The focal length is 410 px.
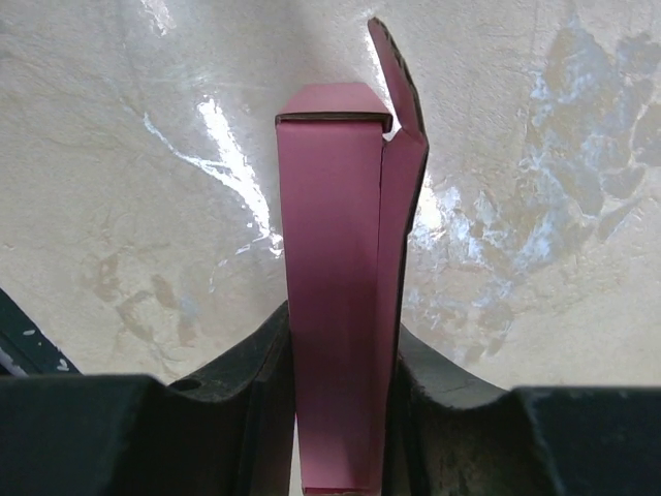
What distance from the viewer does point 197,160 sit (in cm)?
16.6

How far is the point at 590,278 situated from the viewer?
0.202m

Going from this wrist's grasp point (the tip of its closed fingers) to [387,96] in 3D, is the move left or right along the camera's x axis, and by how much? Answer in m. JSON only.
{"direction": "right", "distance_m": 0.021}

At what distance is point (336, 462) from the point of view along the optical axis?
0.123m

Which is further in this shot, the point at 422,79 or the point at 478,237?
the point at 478,237

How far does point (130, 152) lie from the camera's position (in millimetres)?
163

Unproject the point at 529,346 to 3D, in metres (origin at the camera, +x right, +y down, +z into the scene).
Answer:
(0.104, 0.050, 0.219)

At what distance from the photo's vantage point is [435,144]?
168 mm

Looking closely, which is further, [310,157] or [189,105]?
[189,105]

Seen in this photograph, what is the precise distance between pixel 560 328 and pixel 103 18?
9.72 inches

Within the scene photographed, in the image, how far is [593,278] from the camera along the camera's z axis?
7.95 inches

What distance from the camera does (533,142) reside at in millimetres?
170

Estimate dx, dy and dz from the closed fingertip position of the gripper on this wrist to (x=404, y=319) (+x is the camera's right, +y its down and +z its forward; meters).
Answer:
(0.035, 0.015, 0.057)

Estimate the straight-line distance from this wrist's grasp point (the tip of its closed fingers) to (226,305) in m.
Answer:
0.072

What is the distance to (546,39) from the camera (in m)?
0.153

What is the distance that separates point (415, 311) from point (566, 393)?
174 millimetres

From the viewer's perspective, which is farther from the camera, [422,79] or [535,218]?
[535,218]

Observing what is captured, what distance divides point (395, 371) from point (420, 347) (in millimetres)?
13

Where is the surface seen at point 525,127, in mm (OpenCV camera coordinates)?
(77, -52, 167)

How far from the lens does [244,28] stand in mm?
146

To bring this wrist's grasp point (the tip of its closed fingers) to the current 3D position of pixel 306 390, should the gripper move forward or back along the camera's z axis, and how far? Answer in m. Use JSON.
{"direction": "back", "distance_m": 0.037}

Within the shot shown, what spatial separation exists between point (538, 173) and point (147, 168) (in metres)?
0.167

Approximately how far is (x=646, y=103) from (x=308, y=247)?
0.533 feet

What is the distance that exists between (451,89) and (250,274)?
0.118m

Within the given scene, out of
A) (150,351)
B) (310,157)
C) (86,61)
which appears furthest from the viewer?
(150,351)

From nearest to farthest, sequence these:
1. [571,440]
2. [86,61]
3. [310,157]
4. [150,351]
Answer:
[571,440] < [310,157] < [86,61] < [150,351]

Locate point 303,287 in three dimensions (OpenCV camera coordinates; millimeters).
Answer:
(-9, 8, 100)
